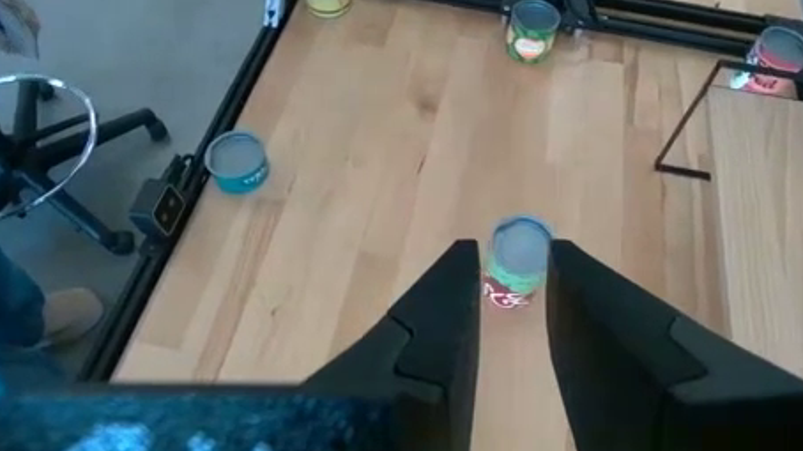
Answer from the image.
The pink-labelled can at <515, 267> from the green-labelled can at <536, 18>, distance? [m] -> Looks like 0.375 metres.
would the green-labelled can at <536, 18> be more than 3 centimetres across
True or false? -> true
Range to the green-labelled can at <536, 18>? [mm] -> Looks like 755 millimetres.
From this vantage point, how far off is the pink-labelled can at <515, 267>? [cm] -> Estimated at 52.7 centimetres.
